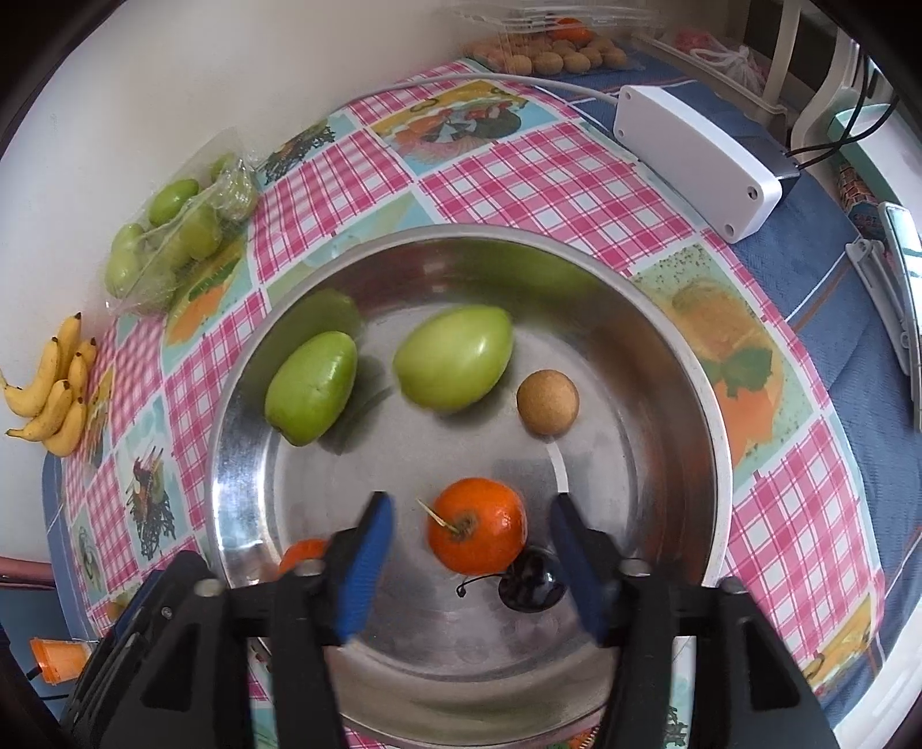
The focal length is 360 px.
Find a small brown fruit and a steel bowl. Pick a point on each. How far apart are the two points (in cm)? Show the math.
Small brown fruit: at (548, 396), depth ≈ 13.2 cm
Steel bowl: at (439, 669), depth ≈ 13.4 cm
Gap in the image plane ≈ 13.6 cm
Depth gap = 13.4 - 13.2 = 0.2 cm
Straight-line distance = √(gap in the image plane² + depth gap²) = √(13.6² + 0.2²) = 13.6 cm
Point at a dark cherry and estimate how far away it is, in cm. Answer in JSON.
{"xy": [533, 586], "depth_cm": 11.8}
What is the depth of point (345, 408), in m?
0.171
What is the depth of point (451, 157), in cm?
19.5
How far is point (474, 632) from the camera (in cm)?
13.6
